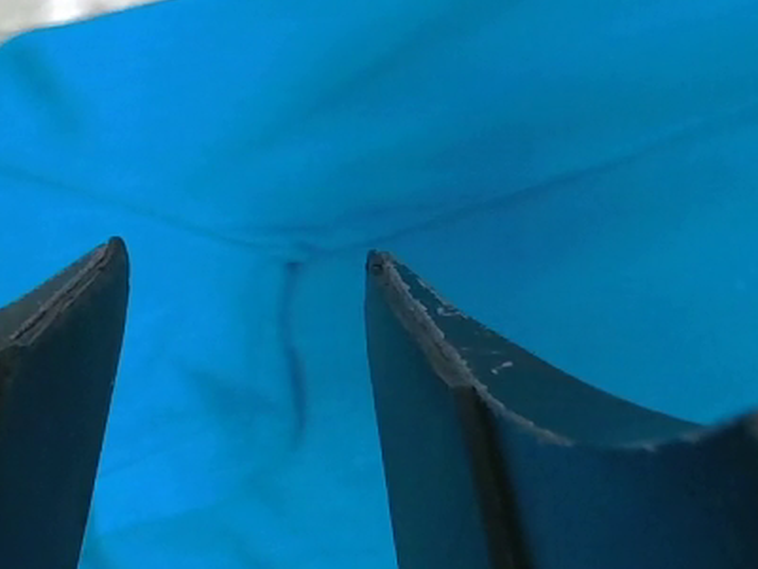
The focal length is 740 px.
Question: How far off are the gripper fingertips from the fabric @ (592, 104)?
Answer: The fabric @ (592, 104) is 145 millimeters away.

